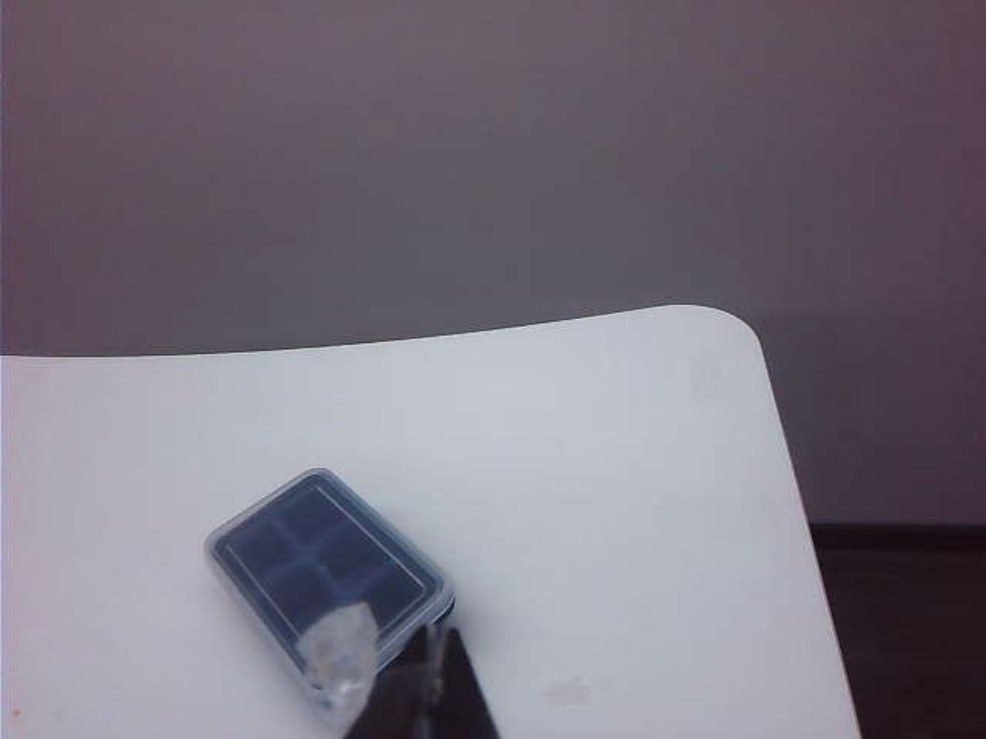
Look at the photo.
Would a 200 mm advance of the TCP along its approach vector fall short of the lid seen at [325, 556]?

No.

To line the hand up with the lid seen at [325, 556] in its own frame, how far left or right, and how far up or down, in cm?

Left by 7.3 cm and down by 15.5 cm.

